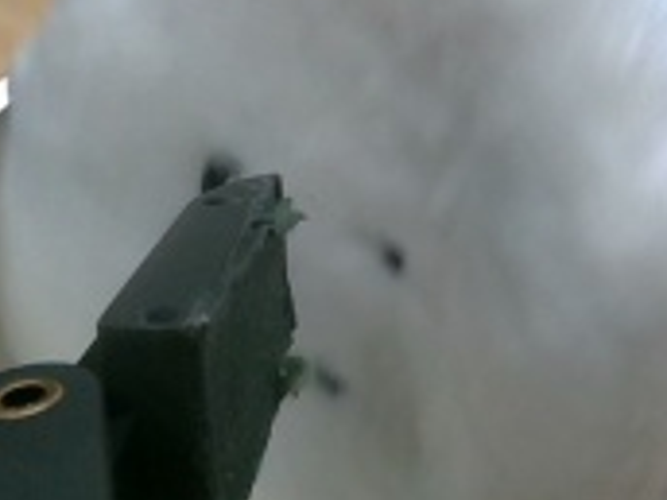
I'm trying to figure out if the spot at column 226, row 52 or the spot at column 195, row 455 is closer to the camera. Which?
The spot at column 195, row 455 is closer to the camera.

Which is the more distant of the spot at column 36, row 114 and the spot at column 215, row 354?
It's the spot at column 36, row 114.

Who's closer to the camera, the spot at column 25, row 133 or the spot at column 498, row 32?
the spot at column 498, row 32

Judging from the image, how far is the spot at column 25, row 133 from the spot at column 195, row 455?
Just about 8.5 centimetres.

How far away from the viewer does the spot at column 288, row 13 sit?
That's 11.1 centimetres.

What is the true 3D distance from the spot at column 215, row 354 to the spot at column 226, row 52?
~5.7 centimetres

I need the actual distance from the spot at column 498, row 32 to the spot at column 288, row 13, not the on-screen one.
Approximately 4.1 centimetres.

